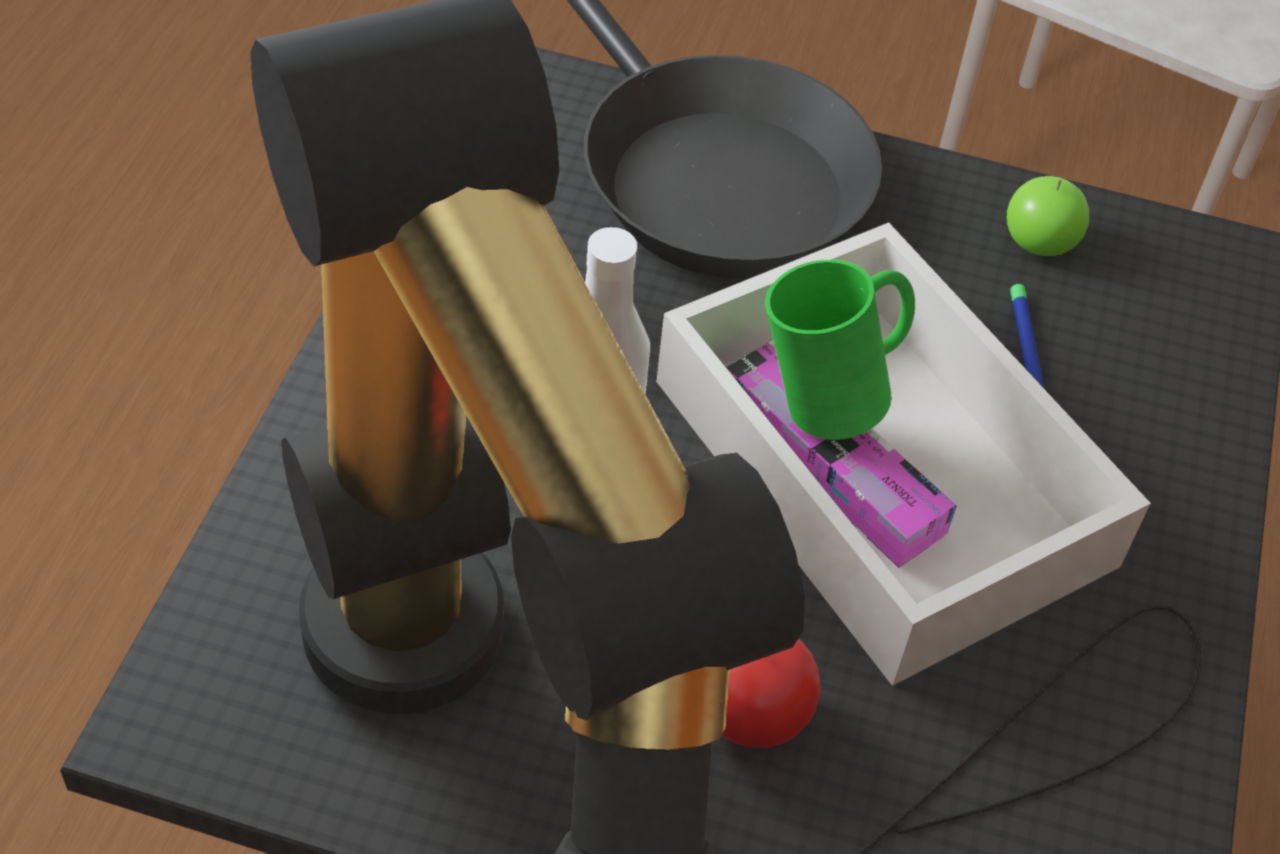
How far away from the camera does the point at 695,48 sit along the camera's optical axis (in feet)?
10.13

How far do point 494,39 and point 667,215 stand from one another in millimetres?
695

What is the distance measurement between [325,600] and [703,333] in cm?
34.3

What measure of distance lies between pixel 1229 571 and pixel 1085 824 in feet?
0.79

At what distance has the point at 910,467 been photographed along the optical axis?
1.29m

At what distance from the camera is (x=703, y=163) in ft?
4.99

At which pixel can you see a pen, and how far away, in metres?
(1026,333), 1.413 metres

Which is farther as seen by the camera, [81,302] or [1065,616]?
[81,302]

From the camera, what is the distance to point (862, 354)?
1233 millimetres

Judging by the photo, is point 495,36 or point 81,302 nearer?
point 495,36

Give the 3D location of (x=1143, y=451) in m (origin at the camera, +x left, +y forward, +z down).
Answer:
(-0.373, 1.360, 0.018)

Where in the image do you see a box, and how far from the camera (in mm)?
(854,470), 1281 mm

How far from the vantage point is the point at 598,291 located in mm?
1148

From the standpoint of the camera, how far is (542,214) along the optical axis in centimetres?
82.3

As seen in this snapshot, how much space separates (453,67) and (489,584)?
1.629ft

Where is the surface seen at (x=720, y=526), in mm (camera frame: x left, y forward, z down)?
(-37, 846, 46)

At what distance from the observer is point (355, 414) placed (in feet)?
3.17

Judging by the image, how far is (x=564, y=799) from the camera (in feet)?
3.77

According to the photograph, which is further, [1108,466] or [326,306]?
[1108,466]
